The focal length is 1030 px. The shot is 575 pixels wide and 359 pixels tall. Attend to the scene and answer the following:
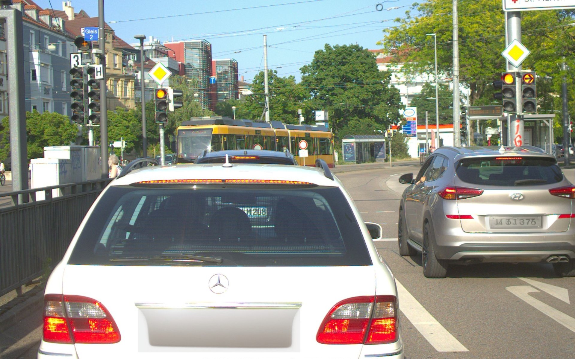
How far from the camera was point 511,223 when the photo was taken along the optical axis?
39.1 feet

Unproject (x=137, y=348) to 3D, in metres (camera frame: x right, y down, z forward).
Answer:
(-0.64, 0.74, 4.42)

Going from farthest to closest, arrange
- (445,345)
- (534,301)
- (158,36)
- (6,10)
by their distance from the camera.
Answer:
(158,36) → (534,301) → (6,10) → (445,345)

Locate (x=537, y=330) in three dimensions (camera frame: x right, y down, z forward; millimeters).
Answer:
(2213, 1349, 9010)

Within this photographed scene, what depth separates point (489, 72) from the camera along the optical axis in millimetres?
68891

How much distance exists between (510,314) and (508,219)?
2051 mm

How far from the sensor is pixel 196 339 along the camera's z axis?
4.53 metres

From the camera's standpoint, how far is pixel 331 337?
14.5ft

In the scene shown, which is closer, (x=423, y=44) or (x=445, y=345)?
(x=445, y=345)

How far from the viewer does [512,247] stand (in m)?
11.8

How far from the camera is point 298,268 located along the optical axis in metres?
4.46

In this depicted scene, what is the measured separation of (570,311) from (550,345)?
1.97m

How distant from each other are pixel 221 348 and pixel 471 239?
767 centimetres

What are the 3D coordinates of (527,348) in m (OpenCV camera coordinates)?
(1.92, 1.36, 8.15)

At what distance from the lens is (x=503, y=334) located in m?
8.91

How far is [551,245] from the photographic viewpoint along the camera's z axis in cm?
1185

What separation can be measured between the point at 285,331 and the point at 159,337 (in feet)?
1.94

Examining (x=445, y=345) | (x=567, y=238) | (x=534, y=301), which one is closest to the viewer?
(x=445, y=345)

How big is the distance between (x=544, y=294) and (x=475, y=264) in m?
1.21

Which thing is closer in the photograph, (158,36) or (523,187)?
(523,187)

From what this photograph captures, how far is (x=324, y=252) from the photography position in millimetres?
4545

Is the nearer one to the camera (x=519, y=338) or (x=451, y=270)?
(x=519, y=338)

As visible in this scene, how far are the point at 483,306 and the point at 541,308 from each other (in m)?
0.58
